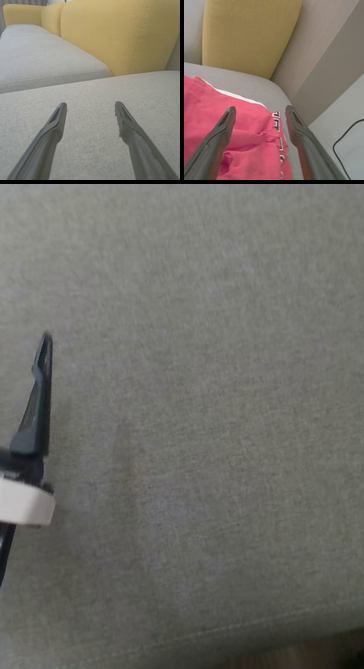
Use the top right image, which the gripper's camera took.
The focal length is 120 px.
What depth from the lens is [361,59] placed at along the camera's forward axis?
1.522 ft

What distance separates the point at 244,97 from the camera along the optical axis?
0.322 metres

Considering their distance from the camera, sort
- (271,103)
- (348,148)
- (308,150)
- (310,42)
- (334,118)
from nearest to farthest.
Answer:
(308,150) < (271,103) < (310,42) < (348,148) < (334,118)

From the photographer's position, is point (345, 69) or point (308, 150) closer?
point (308, 150)

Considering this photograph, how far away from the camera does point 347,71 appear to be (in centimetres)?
48.2

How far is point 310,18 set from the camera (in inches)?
17.07

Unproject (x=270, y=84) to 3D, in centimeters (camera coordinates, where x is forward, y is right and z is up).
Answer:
(47.1, -1.6, 2.2)

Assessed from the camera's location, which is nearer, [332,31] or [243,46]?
[332,31]

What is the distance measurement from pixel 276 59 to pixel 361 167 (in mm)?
546

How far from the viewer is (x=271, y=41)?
46.1cm

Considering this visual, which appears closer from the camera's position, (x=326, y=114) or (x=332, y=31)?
(x=332, y=31)

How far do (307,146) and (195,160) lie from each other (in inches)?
2.40

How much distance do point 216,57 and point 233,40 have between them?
8.6 cm

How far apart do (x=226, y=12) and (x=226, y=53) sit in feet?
0.403

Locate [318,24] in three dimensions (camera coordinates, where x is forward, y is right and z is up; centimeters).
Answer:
(41.0, 13.4, 20.0)

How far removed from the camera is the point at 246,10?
370 mm

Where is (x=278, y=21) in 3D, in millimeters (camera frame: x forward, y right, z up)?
(424, 13, 226)

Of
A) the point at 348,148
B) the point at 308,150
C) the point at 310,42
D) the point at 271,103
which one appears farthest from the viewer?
the point at 348,148

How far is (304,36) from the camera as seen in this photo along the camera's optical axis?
0.452 meters

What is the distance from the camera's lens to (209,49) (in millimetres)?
421

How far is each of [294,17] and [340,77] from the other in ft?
0.886

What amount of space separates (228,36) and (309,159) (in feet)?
1.403

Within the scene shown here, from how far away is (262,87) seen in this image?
413 millimetres
